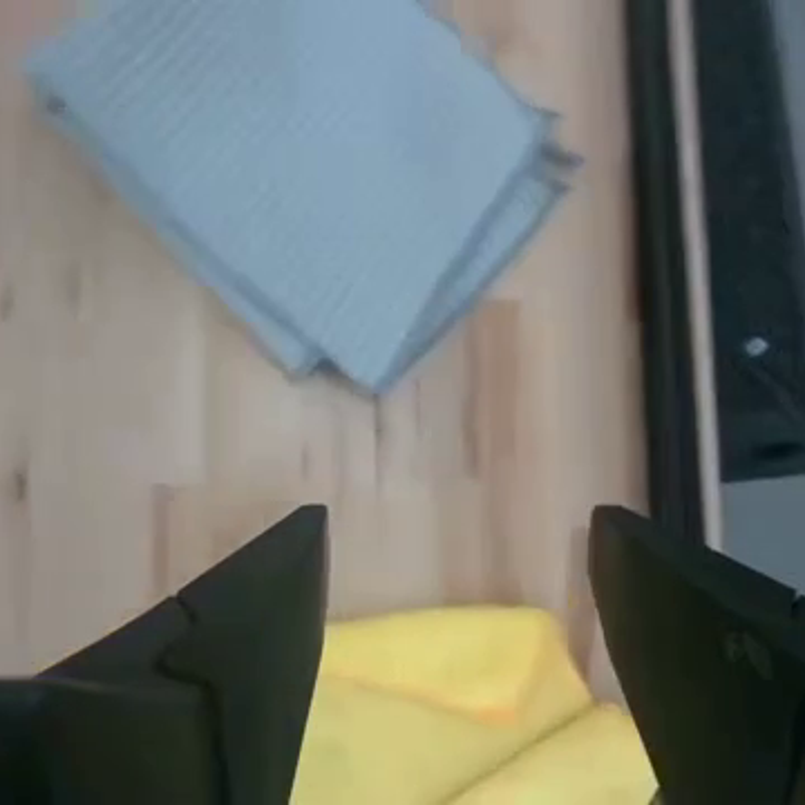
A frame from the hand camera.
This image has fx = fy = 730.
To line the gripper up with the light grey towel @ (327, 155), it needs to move 4 centimetres to the left.
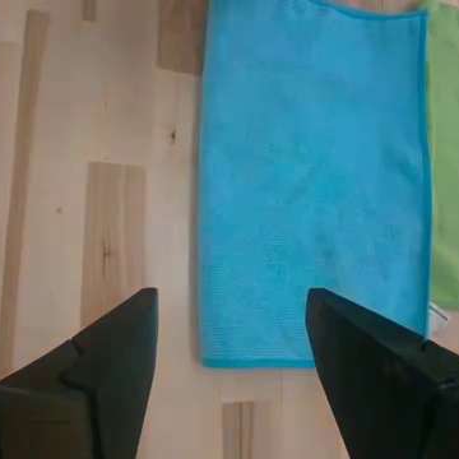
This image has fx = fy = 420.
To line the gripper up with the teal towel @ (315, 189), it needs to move 8 centimetres to the right.
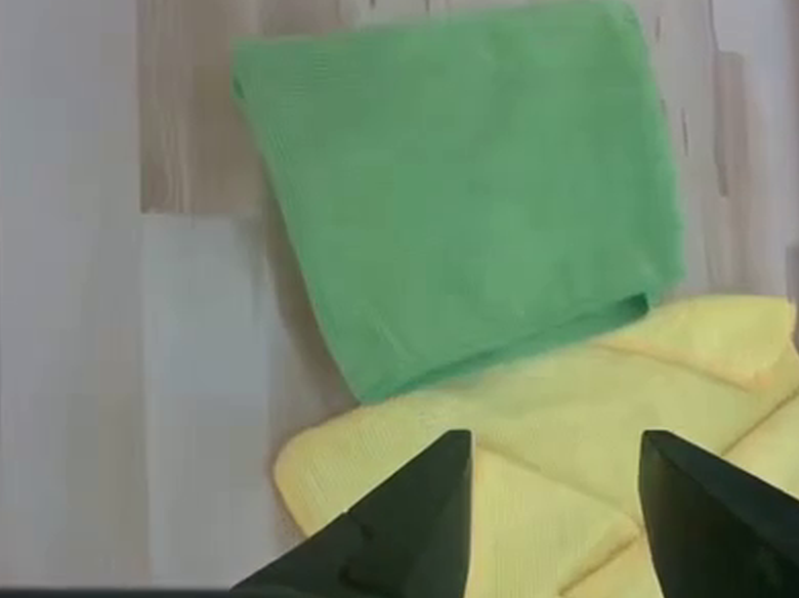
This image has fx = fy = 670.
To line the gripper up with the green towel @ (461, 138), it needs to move 3 centimetres to the left.
